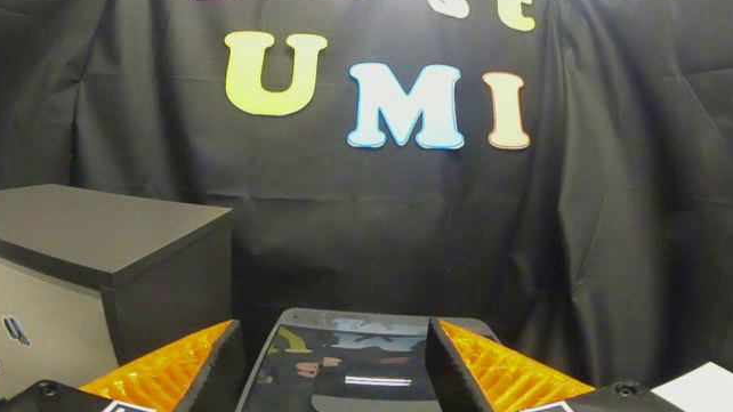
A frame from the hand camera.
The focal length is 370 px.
> depth from camera for the spot at (405, 160)
Close to 47.4 centimetres.
> How far from the spot at (252, 73) is the spot at (458, 108)?
~28.0 centimetres
> Taking depth into account, what's the distance between the spot at (312, 61) and the spot at (305, 48)?
Estimated: 2.3 centimetres.
> Tell me the distance from the viewpoint to the spot at (338, 151).
46.1 centimetres from the camera.
> Distance between the spot at (405, 160) and the spot at (354, 126) please
I get 8.3 centimetres.
> Estimate the camera's range to the spot at (312, 61).
It's roughly 45.0 centimetres from the lens.
> Work out how far the spot at (305, 48) is from the camera's viewpoint.
The camera is 44.7 centimetres from the spot at (305, 48).
